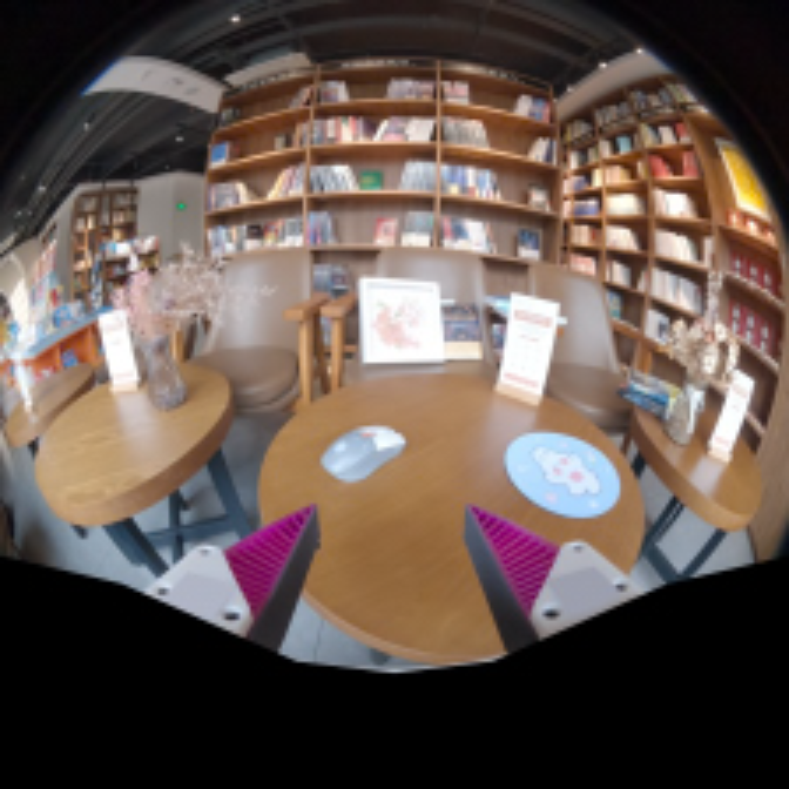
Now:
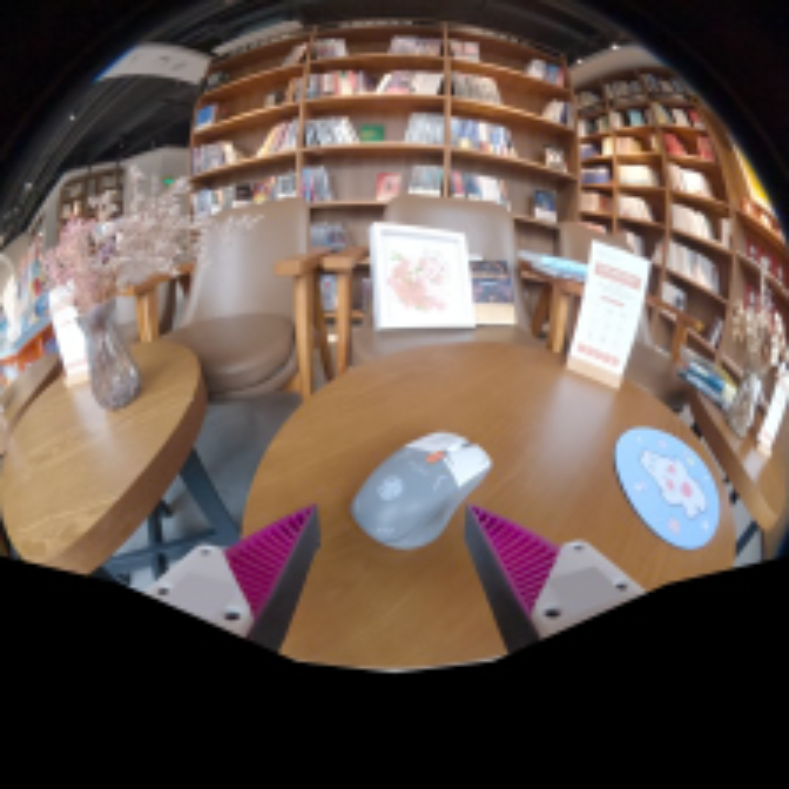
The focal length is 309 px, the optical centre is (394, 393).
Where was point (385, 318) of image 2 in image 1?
[370, 355]
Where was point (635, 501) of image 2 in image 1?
[515, 477]
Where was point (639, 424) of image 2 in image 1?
[544, 430]
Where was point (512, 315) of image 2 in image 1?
[478, 351]
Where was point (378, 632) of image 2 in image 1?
[325, 520]
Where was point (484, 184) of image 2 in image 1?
[471, 228]
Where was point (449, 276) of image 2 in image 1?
[423, 320]
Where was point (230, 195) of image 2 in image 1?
[243, 234]
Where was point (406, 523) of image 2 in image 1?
[347, 467]
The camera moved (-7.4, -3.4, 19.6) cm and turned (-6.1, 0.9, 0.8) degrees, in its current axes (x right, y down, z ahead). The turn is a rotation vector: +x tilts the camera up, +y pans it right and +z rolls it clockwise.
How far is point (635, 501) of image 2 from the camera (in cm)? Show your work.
In image 1: (515, 477)
Lens distortion: too large to triangulate
Depth by eye ≈ 21.8 cm
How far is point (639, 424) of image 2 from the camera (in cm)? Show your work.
In image 1: (544, 430)
Lens distortion: too large to triangulate
Depth by eye ≈ 32.8 cm
